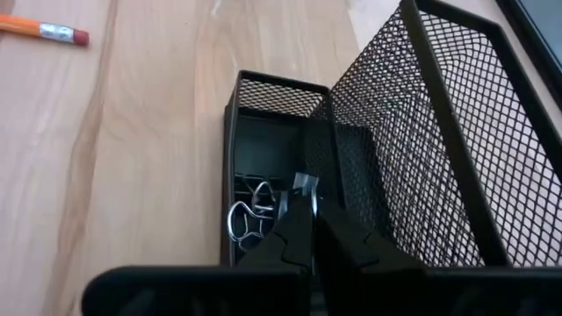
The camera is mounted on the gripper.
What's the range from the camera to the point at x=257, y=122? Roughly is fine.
18 centimetres, roughly.
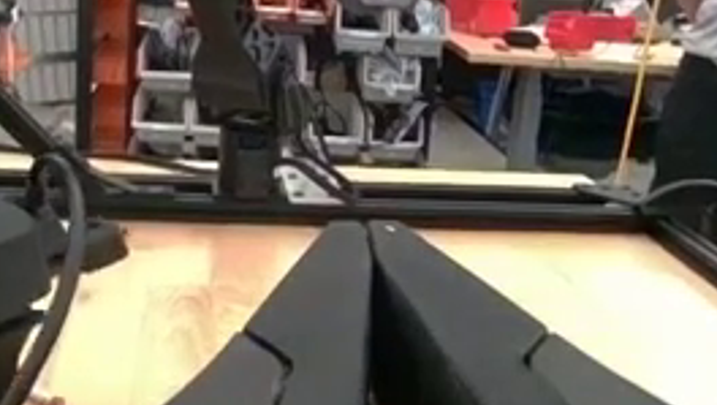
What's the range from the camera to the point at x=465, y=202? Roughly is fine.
81 centimetres, roughly.
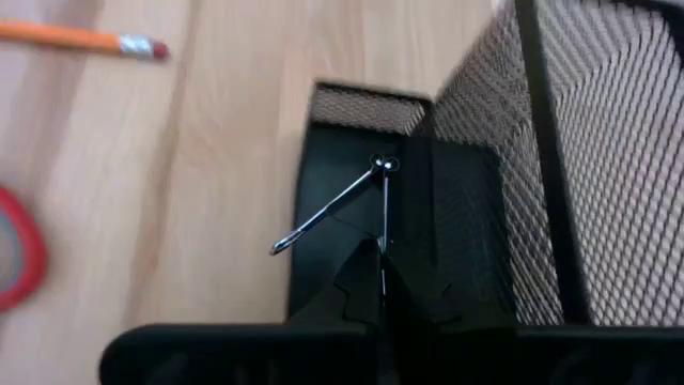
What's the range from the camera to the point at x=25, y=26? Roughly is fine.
16 centimetres, roughly.
